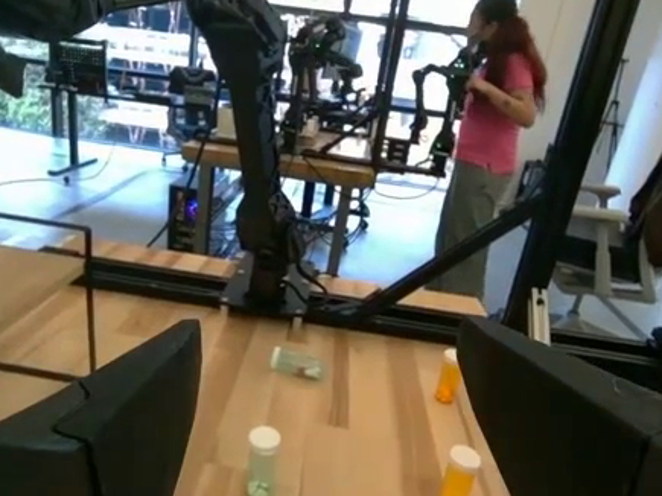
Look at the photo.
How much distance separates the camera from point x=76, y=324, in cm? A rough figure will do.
62

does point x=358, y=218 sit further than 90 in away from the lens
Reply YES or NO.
YES.

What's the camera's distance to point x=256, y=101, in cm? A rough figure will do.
57

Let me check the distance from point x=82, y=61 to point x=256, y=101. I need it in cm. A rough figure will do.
398

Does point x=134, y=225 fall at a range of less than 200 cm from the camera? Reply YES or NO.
NO.

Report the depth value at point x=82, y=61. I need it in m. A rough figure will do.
3.79

